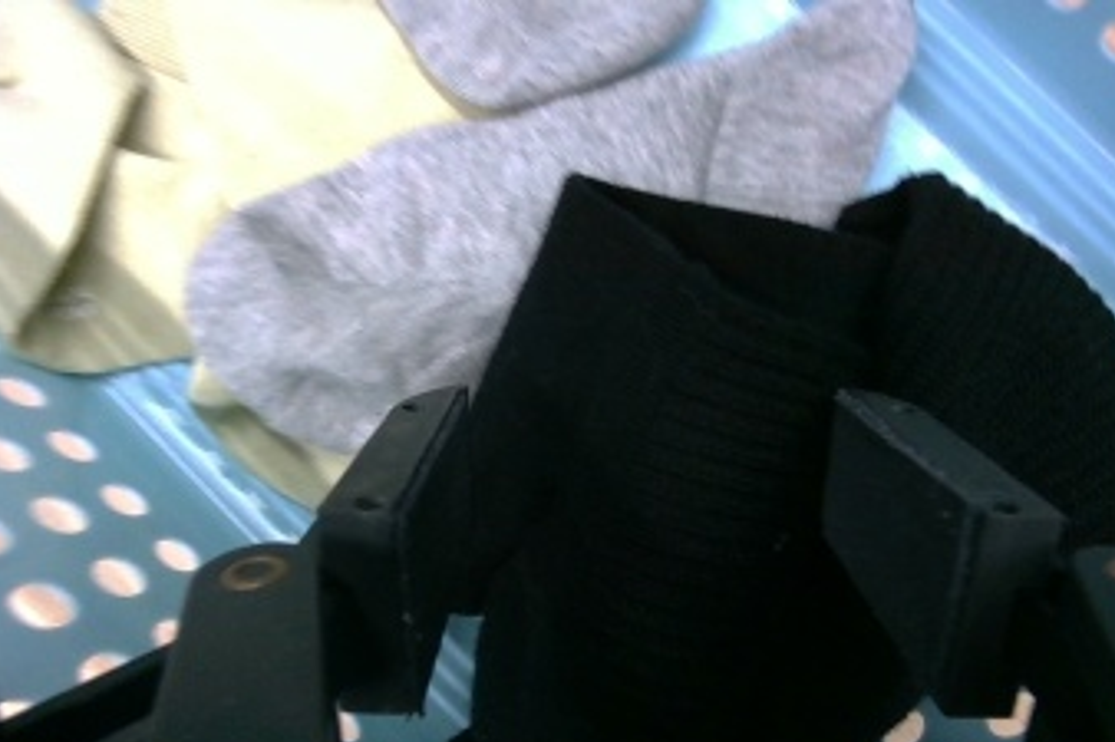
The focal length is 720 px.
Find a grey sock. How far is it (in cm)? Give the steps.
Pixel: (357, 278)
Opposite edges: (214, 368), (912, 36)
Span in pixels = sqrt((912 - 214)^2 + (368 - 36)^2) = 773 px
Real span ≈ 14.5 cm
Depth = focal length * real span / span in pixels = 720 * 14.5 / 773 = 13.5 cm
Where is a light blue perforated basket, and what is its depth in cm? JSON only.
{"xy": [1093, 107], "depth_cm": 14.3}
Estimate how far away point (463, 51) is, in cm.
14.6
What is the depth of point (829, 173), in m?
0.141
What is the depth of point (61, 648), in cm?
10.3
